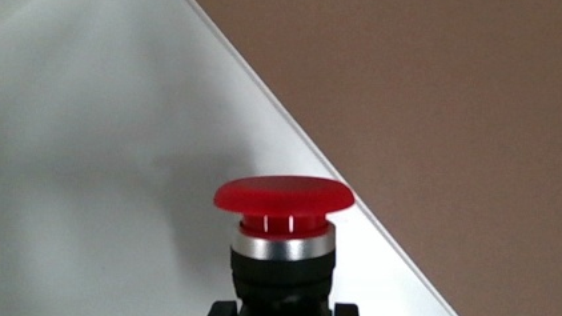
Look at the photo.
Along whichever side is longest, how long is the red cap @ (279, 206)? [m] Leave out the unit.
Answer:
0.034
